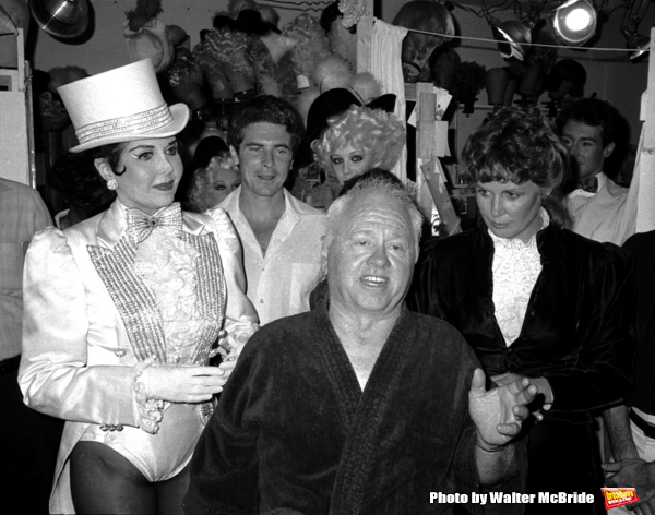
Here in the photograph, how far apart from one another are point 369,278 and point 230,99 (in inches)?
174

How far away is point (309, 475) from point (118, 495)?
0.60m

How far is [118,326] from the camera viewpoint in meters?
1.92

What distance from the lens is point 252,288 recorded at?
3080mm

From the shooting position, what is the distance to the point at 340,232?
1.90 m

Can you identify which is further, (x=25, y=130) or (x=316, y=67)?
(x=316, y=67)

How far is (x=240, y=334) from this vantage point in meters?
2.11

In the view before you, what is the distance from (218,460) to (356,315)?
1.91 feet

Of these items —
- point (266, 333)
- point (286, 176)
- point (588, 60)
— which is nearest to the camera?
point (266, 333)

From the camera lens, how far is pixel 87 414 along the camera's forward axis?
1.78 m

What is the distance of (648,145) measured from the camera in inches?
133

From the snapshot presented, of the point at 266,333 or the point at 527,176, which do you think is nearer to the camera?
the point at 266,333

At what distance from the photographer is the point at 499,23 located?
7402 mm

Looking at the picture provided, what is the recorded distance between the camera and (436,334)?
1866mm

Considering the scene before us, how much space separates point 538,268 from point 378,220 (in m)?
0.80

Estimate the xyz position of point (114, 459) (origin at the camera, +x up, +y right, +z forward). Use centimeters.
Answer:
(-62, -65, 186)

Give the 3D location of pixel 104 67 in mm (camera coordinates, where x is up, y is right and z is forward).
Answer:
(2200, -2579, 7078)

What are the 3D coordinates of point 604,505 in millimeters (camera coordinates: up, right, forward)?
(-917, 1021, 2262)

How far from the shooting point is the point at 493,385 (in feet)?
6.83

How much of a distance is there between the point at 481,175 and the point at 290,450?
1.25m

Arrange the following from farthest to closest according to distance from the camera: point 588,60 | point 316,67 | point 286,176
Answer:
point 588,60 → point 316,67 → point 286,176

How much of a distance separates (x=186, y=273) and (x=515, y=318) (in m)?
1.21

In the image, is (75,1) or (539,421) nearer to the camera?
(539,421)
